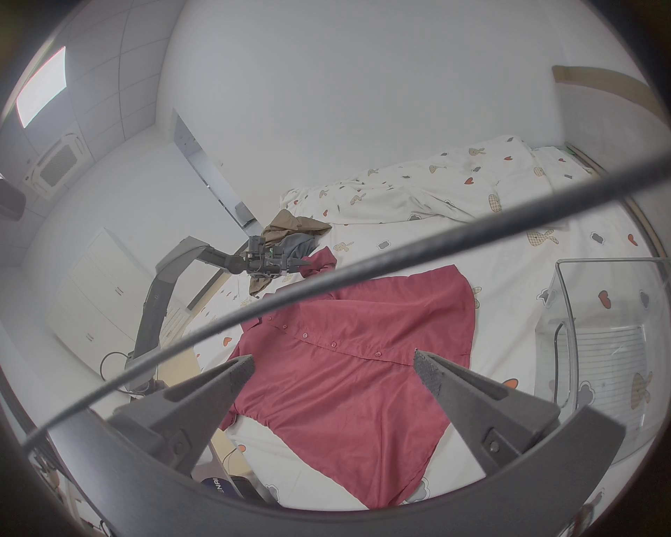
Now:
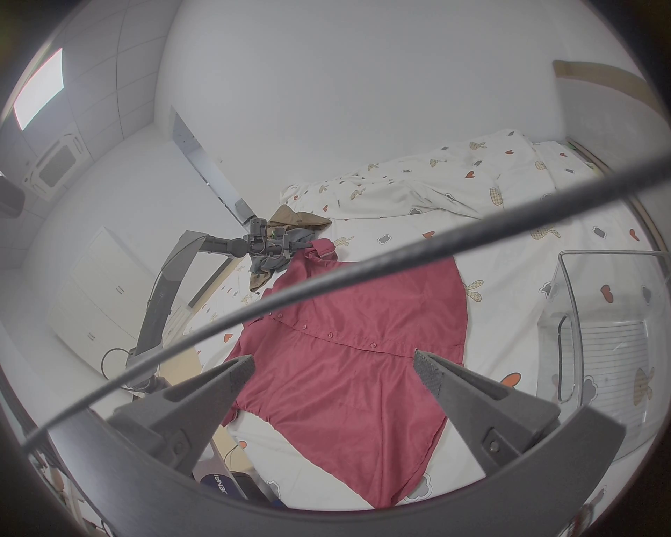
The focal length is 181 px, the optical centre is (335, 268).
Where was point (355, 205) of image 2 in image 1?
[354, 210]
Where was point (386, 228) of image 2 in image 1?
[385, 235]
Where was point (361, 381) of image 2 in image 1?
[360, 387]
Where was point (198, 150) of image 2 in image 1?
[199, 152]
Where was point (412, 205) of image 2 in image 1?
[412, 211]
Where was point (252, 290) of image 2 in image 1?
[251, 294]
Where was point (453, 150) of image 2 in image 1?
[452, 156]
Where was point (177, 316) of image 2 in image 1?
[175, 319]
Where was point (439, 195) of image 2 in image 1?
[438, 202]
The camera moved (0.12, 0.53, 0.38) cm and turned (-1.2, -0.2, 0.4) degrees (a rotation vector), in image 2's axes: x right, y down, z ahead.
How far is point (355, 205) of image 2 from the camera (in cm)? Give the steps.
Match in image 1: (354, 210)
Lens distortion: small
Corrected for the turn = (354, 210) rotated by (1.2, 0.2, -0.4) degrees = (354, 206)
Disparity in x = 354 - 355 = -1 px, too small to triangulate
Depth by eye ≈ 79.1 cm
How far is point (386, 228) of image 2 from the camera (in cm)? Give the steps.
Match in image 1: (385, 235)
Lens distortion: small
Corrected for the turn = (385, 235) rotated by (1.2, 0.2, -0.4) degrees = (386, 231)
Disparity in y = 231 - 228 = 3 px, too small to triangulate
Depth by eye ≈ 60.9 cm
